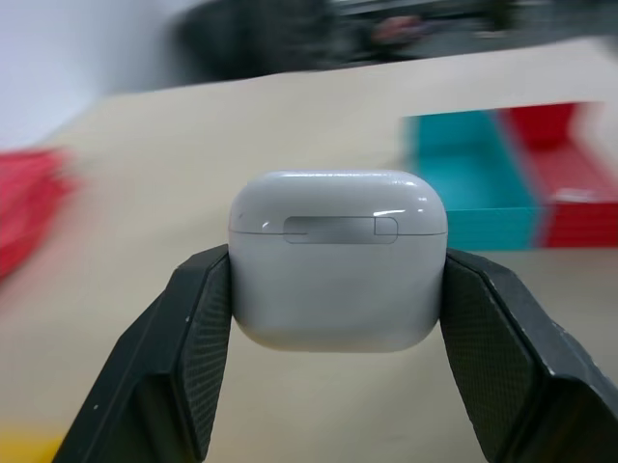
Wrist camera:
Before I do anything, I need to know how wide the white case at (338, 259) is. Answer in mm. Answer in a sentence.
I'd estimate 50 mm.
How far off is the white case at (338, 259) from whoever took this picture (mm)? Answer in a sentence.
It's roughly 87 mm from the lens.
